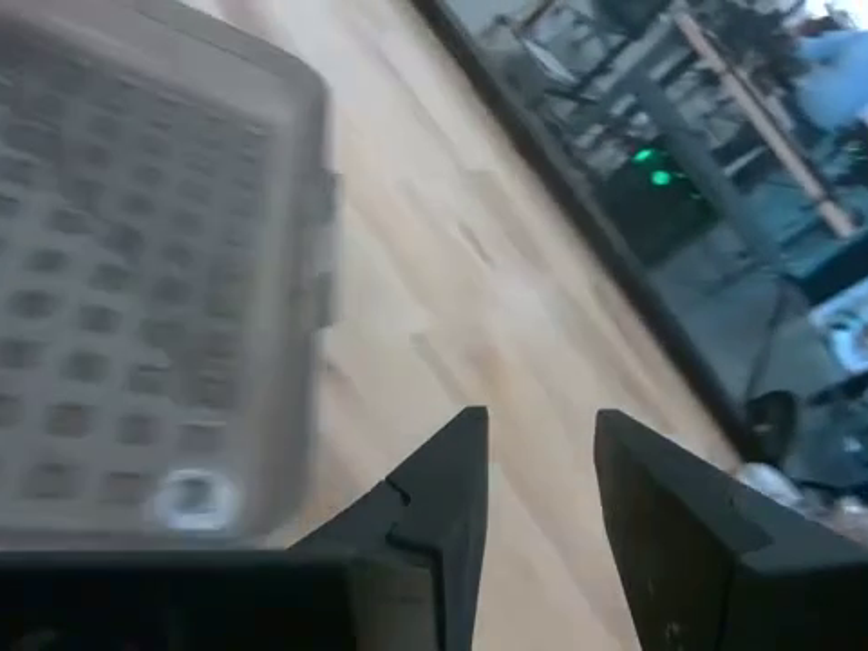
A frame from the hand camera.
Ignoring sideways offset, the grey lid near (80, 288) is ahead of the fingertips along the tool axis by 9 centimeters.
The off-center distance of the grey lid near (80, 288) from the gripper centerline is 14 centimeters to the left.
